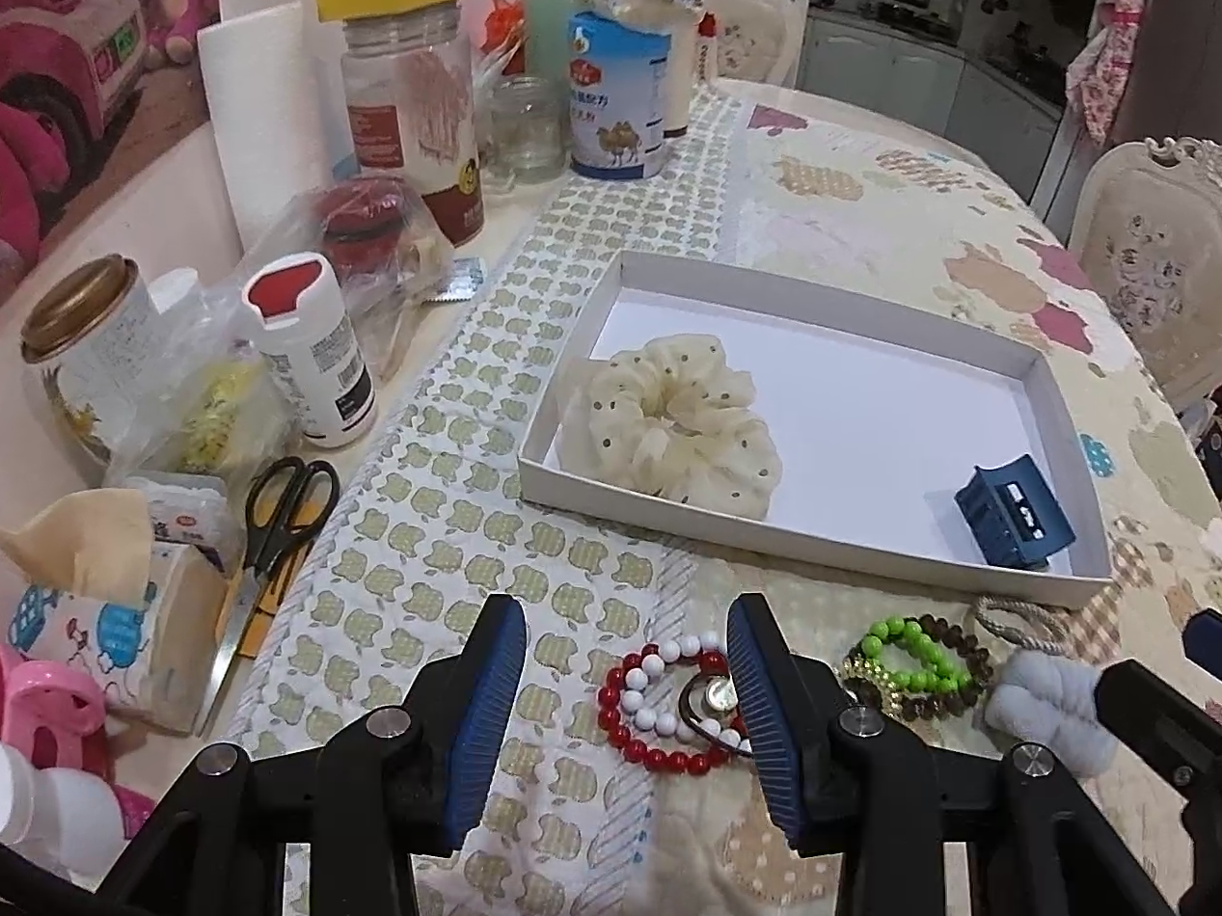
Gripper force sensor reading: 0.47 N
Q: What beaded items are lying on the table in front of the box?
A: red, white, green and brown beaded bracelets
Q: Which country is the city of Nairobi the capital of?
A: Nairobi is the capital of Kenya.
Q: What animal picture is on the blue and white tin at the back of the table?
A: a camel
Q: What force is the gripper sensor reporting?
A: The gripper sensor is reporting a force of 0.47 N.
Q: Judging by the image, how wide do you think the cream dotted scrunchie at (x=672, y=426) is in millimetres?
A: In reality, the cream dotted scrunchie at (x=672, y=426) is 113 mm wide.
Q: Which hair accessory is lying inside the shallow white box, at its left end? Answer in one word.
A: Scrunchie
